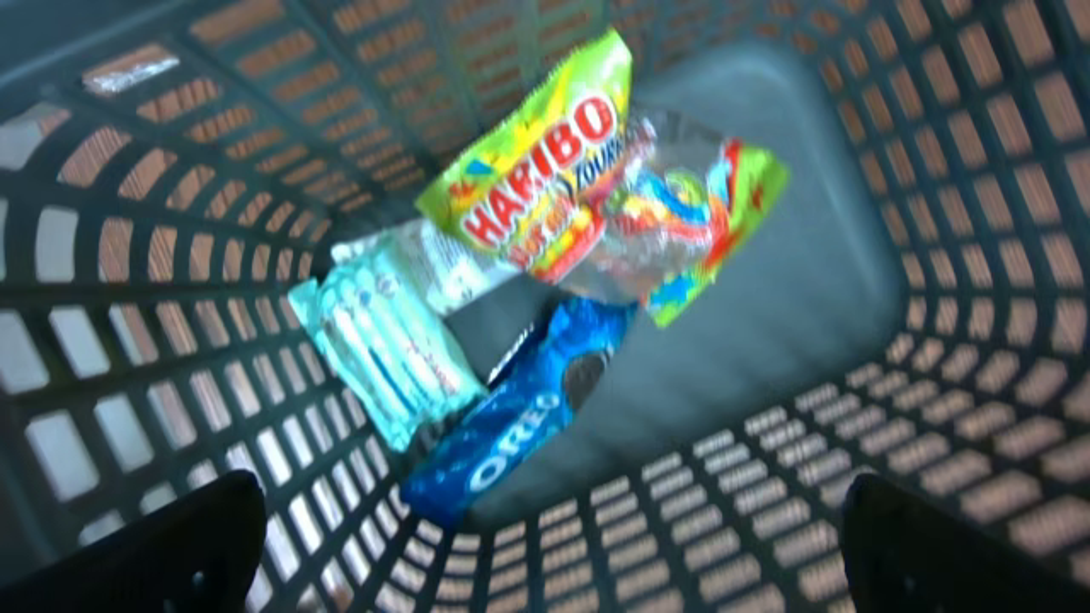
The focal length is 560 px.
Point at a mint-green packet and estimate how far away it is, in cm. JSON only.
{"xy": [387, 346], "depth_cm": 33.3}
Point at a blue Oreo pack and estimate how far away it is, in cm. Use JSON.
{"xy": [535, 401], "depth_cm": 34.7}
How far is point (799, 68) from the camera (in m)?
0.358
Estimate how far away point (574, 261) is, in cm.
30.3
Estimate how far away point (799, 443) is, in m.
0.315
